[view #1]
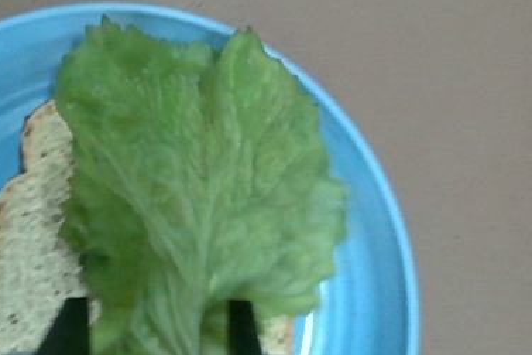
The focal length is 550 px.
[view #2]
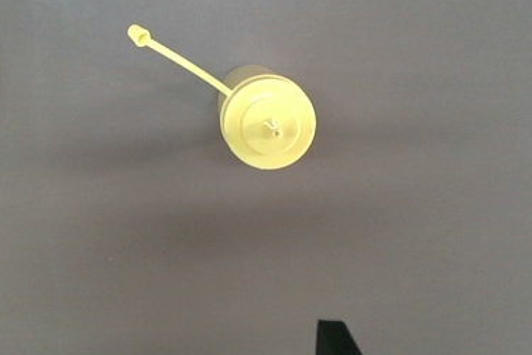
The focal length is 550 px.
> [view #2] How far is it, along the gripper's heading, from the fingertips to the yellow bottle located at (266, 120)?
199 mm.
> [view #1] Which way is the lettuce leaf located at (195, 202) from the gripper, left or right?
Right.
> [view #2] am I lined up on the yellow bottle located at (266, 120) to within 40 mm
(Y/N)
N.
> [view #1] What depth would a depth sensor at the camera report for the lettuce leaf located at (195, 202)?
143 mm.
